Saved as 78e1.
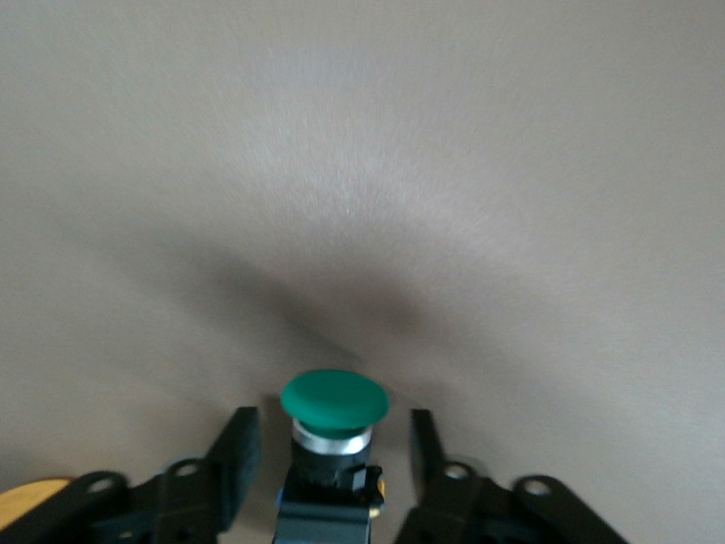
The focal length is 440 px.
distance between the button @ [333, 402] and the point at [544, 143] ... 0.127 m
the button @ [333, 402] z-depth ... 0.155 m
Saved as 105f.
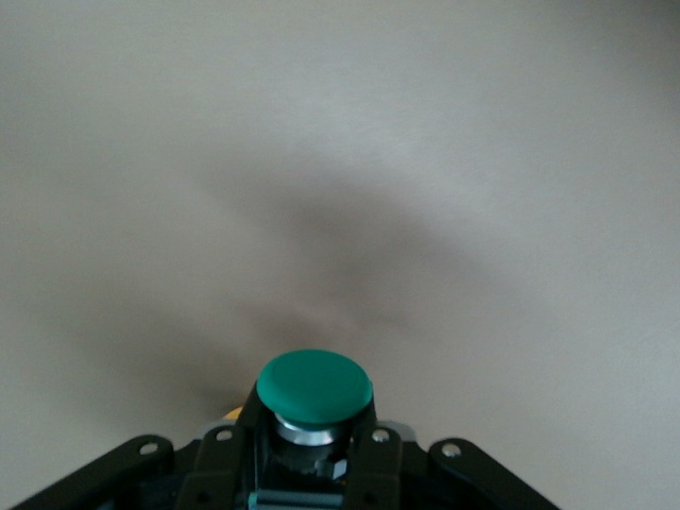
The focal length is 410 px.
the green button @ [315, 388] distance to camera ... 0.145 m
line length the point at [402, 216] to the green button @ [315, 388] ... 0.165 m
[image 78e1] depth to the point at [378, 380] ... 0.178 m
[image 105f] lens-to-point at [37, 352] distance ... 0.313 m
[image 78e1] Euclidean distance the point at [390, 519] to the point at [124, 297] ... 0.143 m
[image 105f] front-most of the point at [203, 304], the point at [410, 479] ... The point at [410, 479]
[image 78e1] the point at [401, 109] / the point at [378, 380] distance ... 0.107 m
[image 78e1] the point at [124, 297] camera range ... 0.173 m
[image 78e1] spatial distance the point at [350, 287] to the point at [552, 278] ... 0.081 m
